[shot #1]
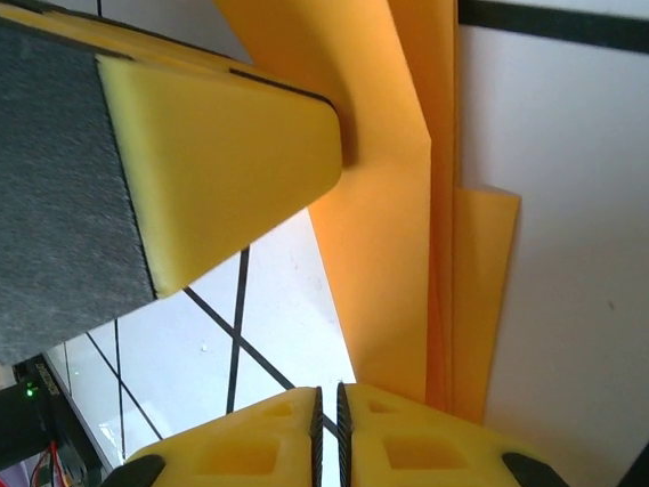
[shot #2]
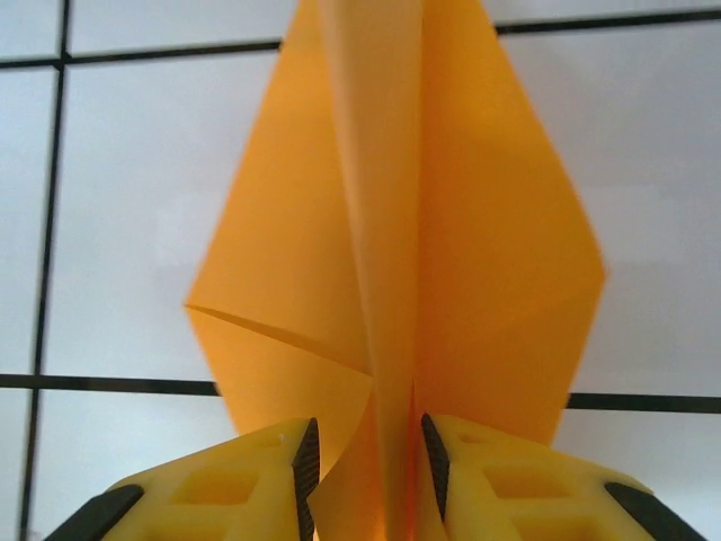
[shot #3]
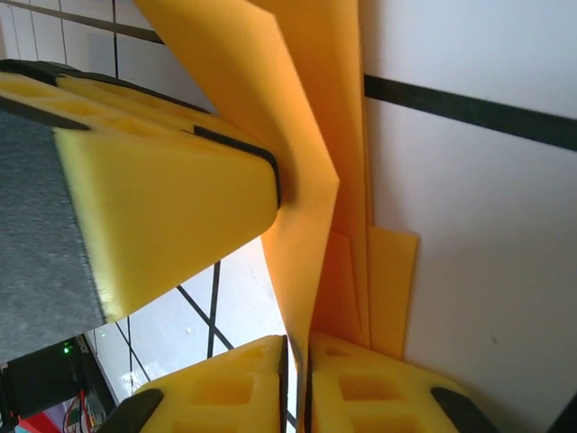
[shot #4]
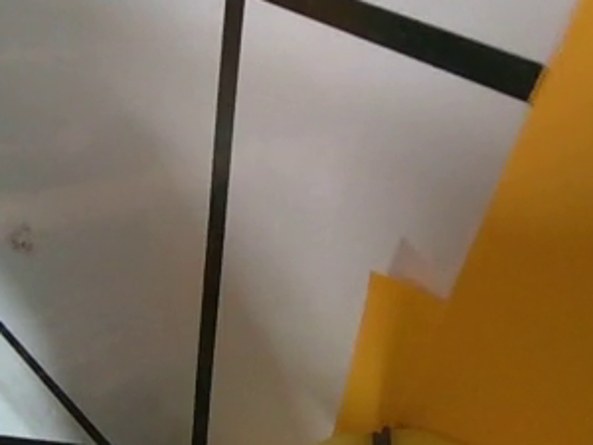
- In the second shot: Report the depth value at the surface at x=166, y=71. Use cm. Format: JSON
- {"value_cm": 13.5}
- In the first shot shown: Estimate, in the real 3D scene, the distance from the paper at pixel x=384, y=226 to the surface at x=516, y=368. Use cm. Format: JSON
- {"value_cm": 3.5}
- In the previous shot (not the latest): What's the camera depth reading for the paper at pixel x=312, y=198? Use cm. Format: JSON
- {"value_cm": 7.8}
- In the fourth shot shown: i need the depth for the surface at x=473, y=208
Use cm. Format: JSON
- {"value_cm": 7.9}
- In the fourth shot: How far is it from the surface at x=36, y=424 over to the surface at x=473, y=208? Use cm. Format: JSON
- {"value_cm": 14.5}
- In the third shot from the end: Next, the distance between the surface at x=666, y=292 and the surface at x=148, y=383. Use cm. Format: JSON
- {"value_cm": 14.1}
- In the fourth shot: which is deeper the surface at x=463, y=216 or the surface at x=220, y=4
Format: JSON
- {"value": "surface at x=220, y=4"}
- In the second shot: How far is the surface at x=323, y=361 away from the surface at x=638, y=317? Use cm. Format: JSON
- {"value_cm": 8.1}
